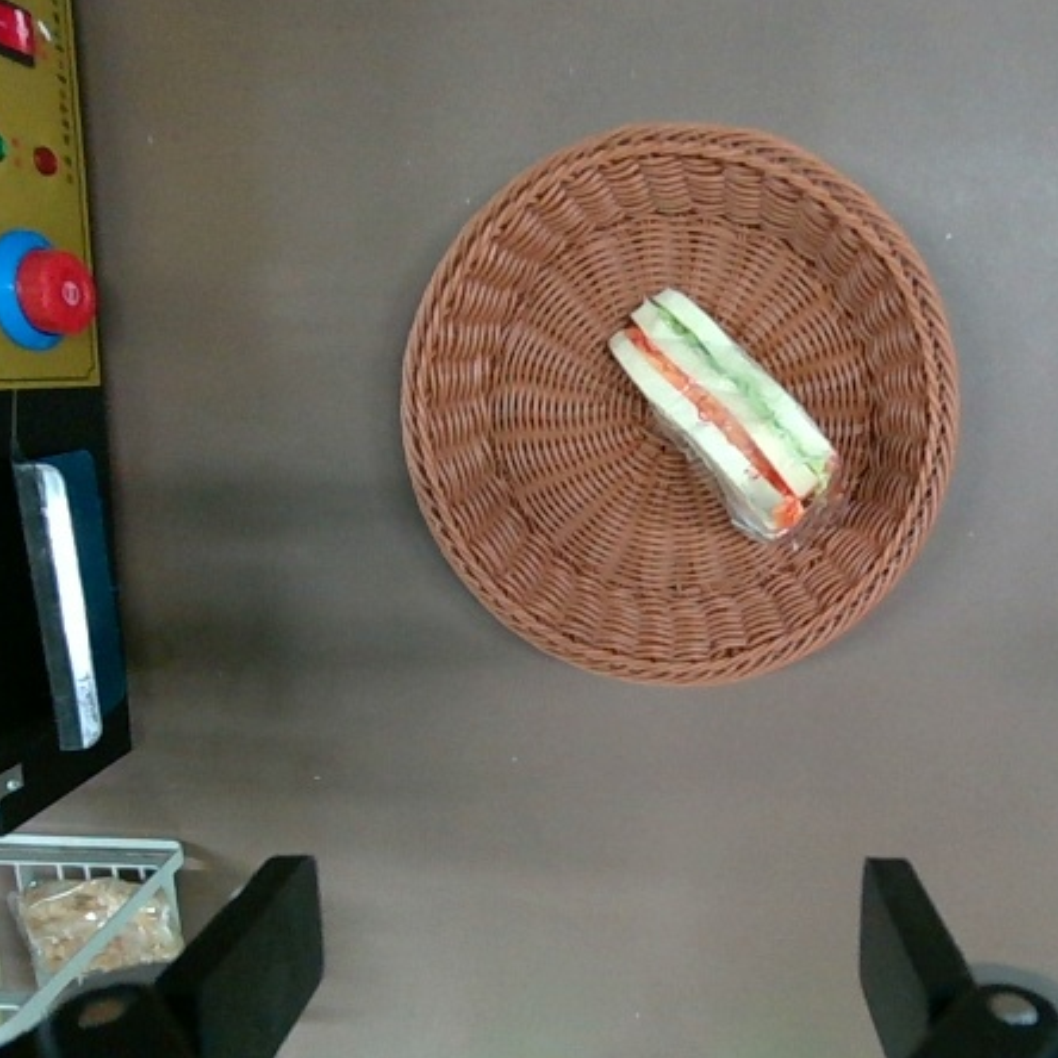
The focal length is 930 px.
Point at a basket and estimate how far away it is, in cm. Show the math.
Location: (518, 470)
Endpoints: (401, 405), (959, 405)
Apparent size = 959 - 401 = 558 px
True size ~ 29.3 cm
Distance = focal length * true size / apparent size = 930 * 29.3 / 558 = 48.8 cm
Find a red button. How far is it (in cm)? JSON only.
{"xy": [44, 287], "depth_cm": 46.0}
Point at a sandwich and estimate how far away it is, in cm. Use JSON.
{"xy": [727, 446], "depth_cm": 43.8}
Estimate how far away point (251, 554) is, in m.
0.576
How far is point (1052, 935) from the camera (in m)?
0.619
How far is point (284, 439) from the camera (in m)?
0.556
